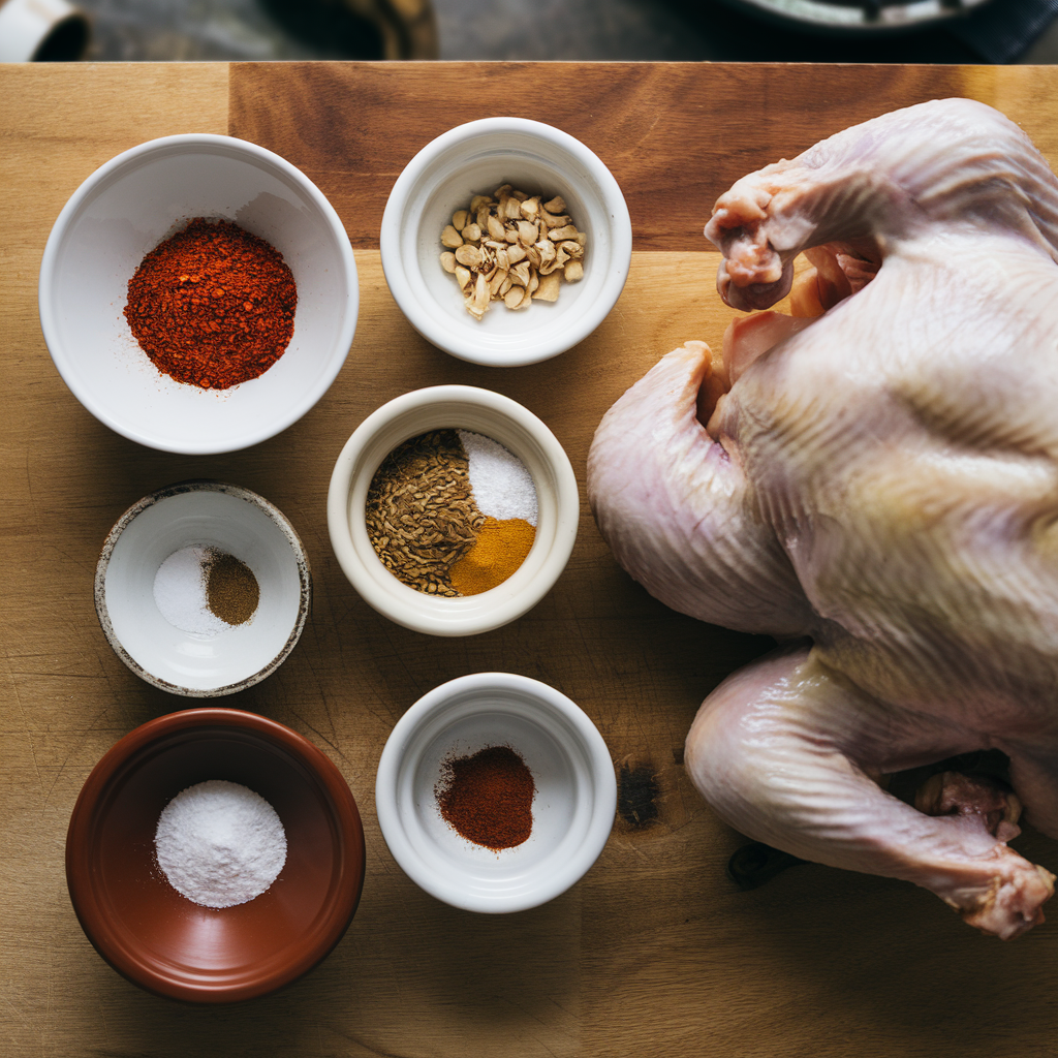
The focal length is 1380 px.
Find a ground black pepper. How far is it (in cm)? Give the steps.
Position in the image: (230, 588)
Edges: (218, 552), (243, 623)
Size in the image = sqrt((243 - 218)^2 + (623 - 552)^2) = 75 px
Physical size ≈ 2.8 cm
Depth = focal length * physical size / size in the image = 1380 * 2.8 / 75 = 51.5 cm
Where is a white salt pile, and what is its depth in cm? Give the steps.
Position in the image: (220, 843)
Edges: (158, 822), (282, 865)
Size in the image = sqrt((282 - 158)^2 + (865 - 822)^2) = 131 px
Physical size ≈ 4.7 cm
Depth = focal length * physical size / size in the image = 1380 * 4.7 / 131 = 49.5 cm
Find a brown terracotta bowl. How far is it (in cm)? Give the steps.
Position in the image: (180, 923)
Edges: (68, 870), (362, 846)
Size in the image = sqrt((362 - 68)^2 + (870 - 846)^2) = 295 px
Physical size ≈ 10.3 cm
Depth = focal length * physical size / size in the image = 1380 * 10.3 / 295 = 48.2 cm
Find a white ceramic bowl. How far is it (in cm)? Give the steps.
Position in the image: (134, 231)
Edges: (119, 432), (268, 152)
Size in the image = sqrt((268 - 119)^2 + (432 - 152)^2) = 317 px
Physical size ≈ 11.2 cm
Depth = focal length * physical size / size in the image = 1380 * 11.2 / 317 = 48.8 cm
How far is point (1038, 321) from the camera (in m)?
0.427
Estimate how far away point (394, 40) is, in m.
0.634
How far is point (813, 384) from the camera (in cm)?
44.4
